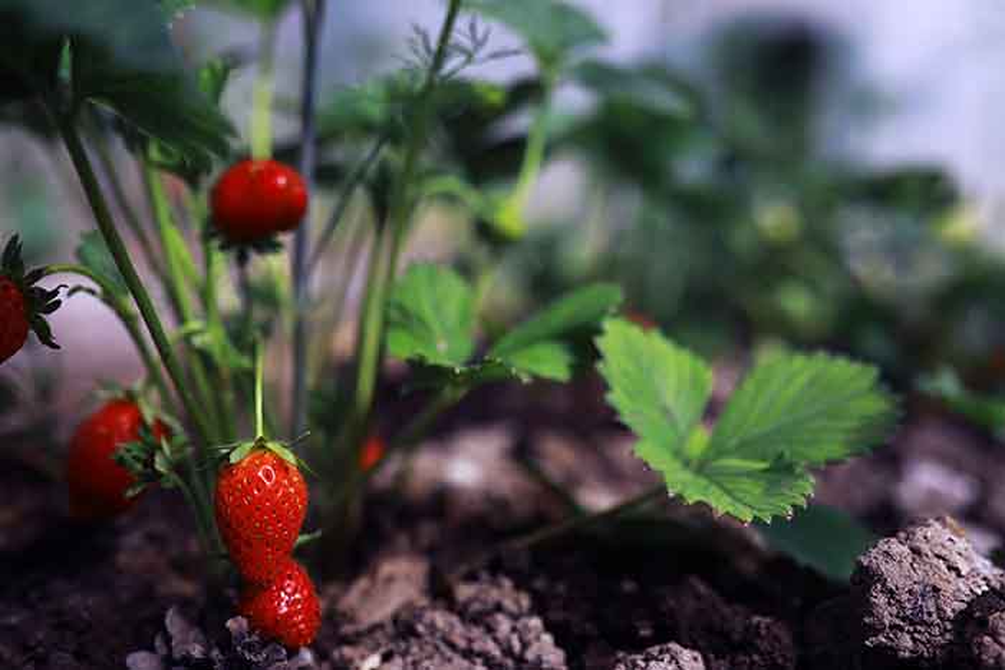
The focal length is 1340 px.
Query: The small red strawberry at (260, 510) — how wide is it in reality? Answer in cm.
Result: 2.0cm
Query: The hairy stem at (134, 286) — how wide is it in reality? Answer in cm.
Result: 0.3cm
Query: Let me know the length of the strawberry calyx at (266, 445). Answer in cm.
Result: 2.0cm
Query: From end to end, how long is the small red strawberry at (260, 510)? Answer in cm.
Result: 3.1cm
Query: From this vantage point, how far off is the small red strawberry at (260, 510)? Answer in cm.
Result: 29.2cm
